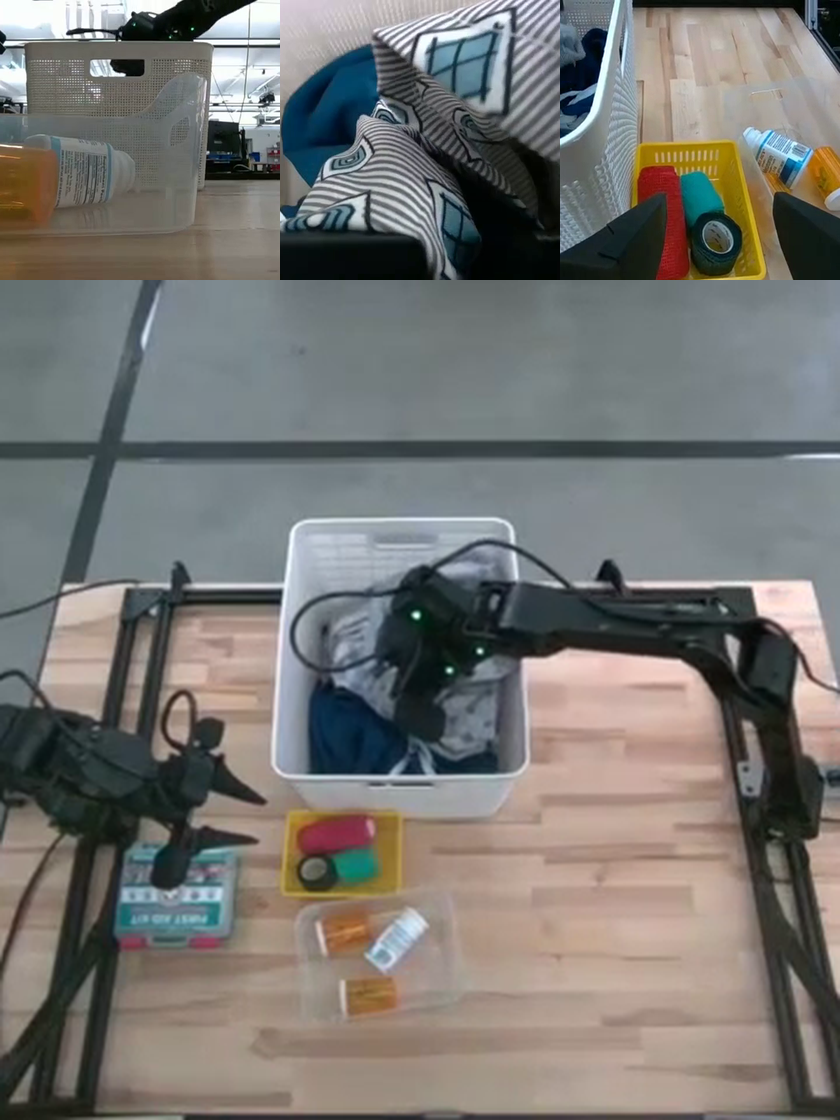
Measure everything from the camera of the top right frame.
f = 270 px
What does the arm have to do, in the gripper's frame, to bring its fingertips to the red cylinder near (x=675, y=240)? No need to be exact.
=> Left 0.03 m, down 0.11 m, forward 0.12 m.
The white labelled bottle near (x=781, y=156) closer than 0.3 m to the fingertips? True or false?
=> True.
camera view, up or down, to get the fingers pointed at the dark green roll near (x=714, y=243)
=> Down.
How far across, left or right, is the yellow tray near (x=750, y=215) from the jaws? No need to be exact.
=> Right 0.04 m.
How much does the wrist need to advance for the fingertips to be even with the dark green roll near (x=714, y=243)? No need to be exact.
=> 0.12 m.
